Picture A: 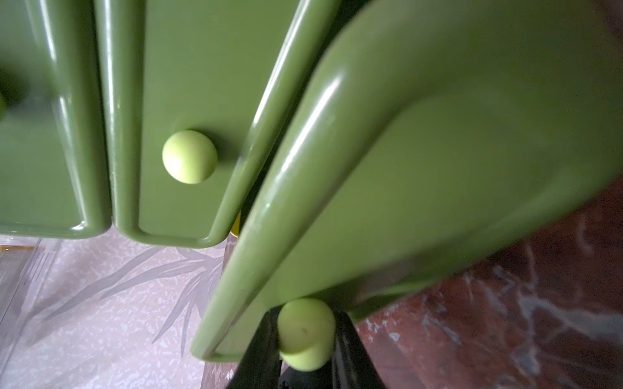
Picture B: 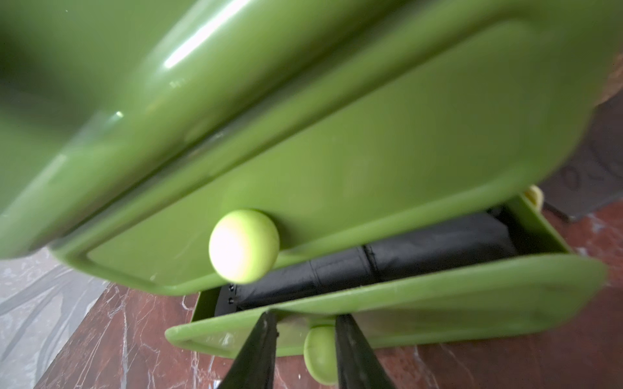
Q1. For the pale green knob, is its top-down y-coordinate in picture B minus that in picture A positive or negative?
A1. positive

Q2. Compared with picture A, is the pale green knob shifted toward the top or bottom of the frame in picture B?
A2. bottom

